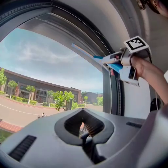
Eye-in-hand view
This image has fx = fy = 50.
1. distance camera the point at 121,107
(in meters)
0.36
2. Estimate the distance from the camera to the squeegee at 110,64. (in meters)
0.21
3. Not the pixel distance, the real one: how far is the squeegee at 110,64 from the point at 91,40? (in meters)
0.42
